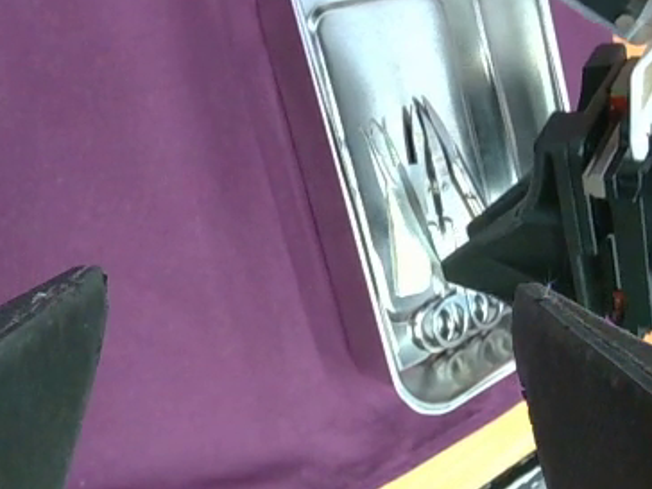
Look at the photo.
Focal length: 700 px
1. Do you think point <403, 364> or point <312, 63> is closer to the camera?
Point <312, 63>.
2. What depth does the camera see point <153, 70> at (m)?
It's about 0.305 meters away.
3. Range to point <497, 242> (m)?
Approximately 0.300 meters.
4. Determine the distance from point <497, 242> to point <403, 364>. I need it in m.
Around 0.112 meters, point to point.
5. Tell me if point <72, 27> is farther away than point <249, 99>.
No
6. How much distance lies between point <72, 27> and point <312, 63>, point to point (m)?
About 0.103 meters apart.
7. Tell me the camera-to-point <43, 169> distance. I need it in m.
Somewhere near 0.282 meters.
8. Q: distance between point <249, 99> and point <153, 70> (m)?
Best guess: 0.049 meters.
